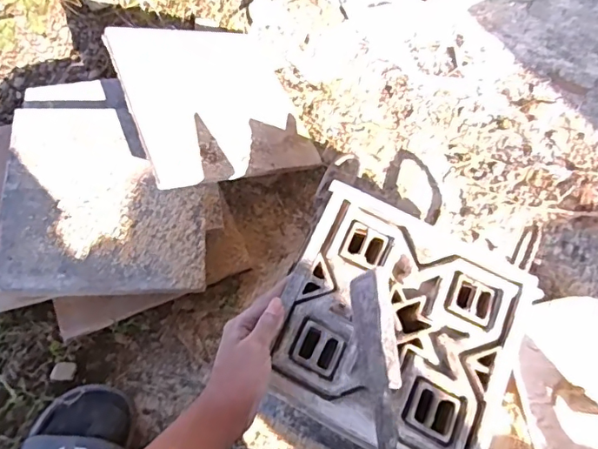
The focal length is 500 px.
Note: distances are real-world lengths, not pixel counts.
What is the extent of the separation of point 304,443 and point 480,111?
527 millimetres

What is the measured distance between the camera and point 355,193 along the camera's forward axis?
582mm

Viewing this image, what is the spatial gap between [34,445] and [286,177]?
45.5 centimetres

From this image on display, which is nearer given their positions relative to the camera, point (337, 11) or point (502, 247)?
point (502, 247)

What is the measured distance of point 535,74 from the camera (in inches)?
32.62

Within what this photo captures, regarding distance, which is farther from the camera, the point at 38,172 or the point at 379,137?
the point at 379,137

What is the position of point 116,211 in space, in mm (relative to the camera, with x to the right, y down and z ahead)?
(-224, -15, 589)

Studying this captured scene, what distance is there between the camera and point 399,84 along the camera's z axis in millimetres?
792

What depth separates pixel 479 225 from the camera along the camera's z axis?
0.727 metres

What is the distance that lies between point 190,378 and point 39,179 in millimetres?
310

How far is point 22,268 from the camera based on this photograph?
550 millimetres

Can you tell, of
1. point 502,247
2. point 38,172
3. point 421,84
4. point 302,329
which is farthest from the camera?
point 421,84

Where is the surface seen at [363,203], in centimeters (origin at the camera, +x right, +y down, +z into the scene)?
(6.9, -2.5, 57.8)

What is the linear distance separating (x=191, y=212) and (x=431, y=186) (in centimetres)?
34.6

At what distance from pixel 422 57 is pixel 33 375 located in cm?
70.7

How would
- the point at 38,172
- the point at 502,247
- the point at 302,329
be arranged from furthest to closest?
1. the point at 502,247
2. the point at 38,172
3. the point at 302,329

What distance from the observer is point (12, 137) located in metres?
0.603

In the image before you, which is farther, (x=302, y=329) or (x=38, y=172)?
(x=38, y=172)

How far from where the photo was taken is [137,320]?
61.2cm

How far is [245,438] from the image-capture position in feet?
1.995

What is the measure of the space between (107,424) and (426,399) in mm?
339

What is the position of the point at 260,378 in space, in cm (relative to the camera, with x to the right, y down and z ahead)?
(-3.8, 13.8, 46.8)

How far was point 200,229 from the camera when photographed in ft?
1.988
